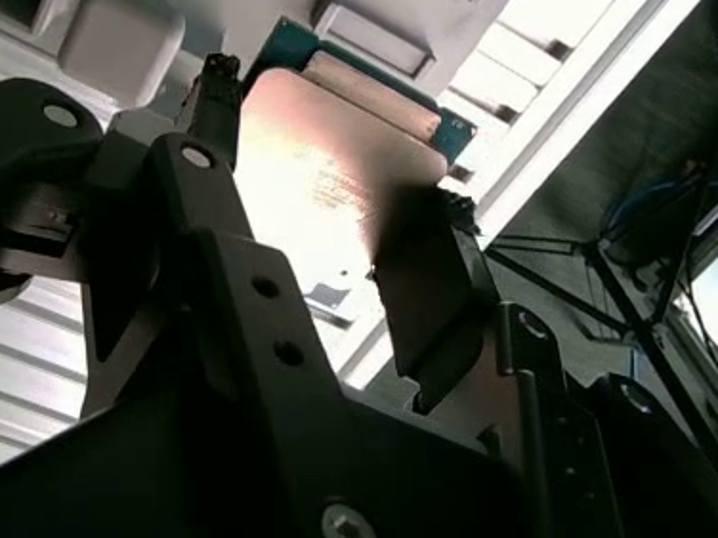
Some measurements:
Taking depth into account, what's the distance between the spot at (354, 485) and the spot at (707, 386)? around 119.2 cm
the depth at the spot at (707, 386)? around 114.6 cm
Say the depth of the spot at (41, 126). around 9.6 cm
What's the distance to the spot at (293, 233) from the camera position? around 15.5 cm
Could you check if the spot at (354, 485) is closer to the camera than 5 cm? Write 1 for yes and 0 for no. 0
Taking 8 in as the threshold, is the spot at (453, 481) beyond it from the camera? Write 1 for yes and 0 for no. 0
